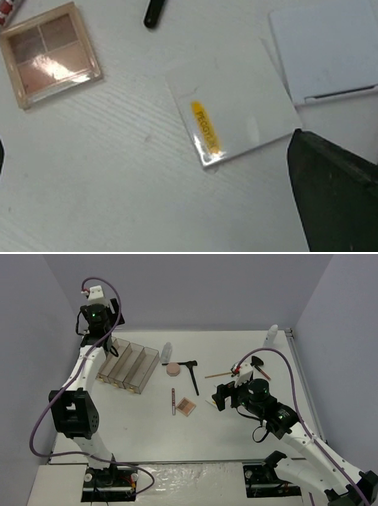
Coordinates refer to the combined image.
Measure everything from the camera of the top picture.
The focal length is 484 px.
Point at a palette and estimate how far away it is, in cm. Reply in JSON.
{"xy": [49, 51], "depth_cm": 37.7}
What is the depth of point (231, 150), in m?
0.335
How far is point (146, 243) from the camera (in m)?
0.332
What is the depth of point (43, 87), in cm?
37.0
